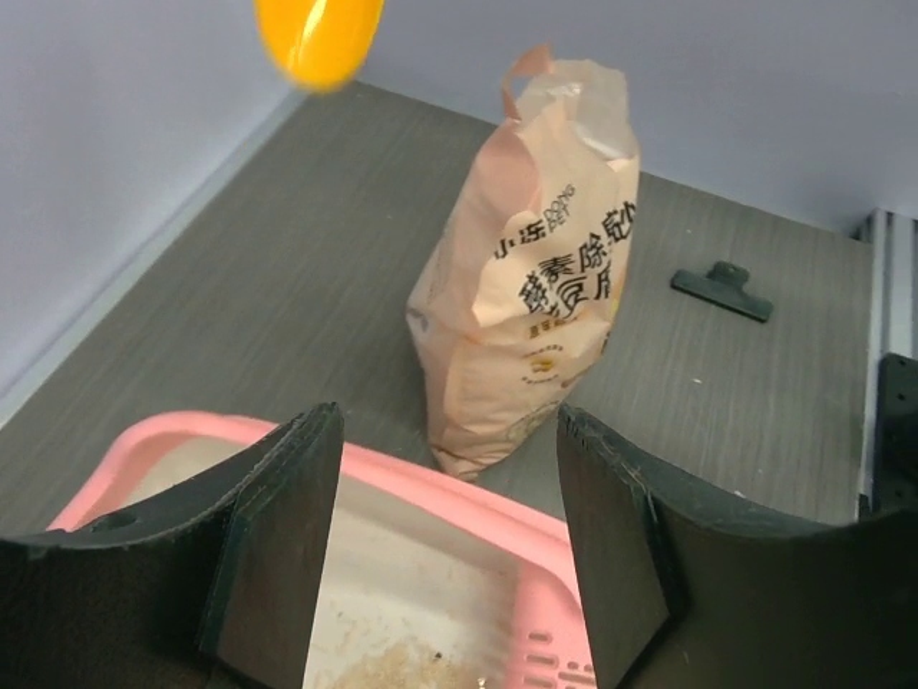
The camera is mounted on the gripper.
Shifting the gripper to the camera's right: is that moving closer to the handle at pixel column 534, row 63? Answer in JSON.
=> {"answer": "yes"}
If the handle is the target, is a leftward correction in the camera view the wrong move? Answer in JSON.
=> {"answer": "yes"}
